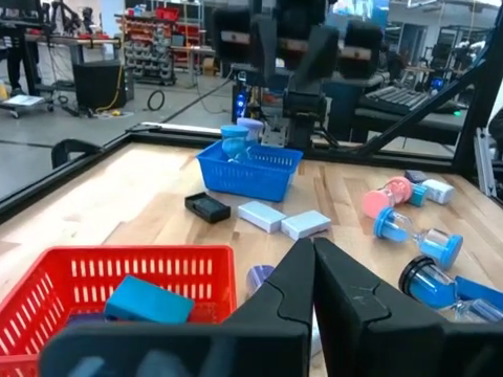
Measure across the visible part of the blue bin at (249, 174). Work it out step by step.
Physical span ≈ 14.5 cm
Edges: (199, 163), (292, 177)
Apparent span = sqrt((292 - 199)^2 + (177 - 163)^2) = 94 px
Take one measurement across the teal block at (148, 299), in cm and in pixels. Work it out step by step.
Physical span ≈ 6.5 cm
Edges: (109, 298), (191, 301)
Apparent span = sqrt((191 - 109)^2 + (301 - 298)^2) = 82 px
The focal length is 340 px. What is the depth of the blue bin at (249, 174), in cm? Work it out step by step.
Depth = focal length * physical span / apparent span = 340 * 14.5 / 94 = 52.4 cm
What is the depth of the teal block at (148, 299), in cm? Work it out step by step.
Depth = focal length * physical span / apparent span = 340 * 6.5 / 82 = 27.0 cm
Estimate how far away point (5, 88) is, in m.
3.69
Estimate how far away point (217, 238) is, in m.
0.42
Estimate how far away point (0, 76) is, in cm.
400.8
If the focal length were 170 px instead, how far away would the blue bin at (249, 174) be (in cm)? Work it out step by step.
Depth = focal length * physical span / apparent span = 170 * 14.5 / 94 = 26.2 cm
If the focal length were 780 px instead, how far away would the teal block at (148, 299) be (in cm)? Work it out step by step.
Depth = focal length * physical span / apparent span = 780 * 6.5 / 82 = 61.8 cm
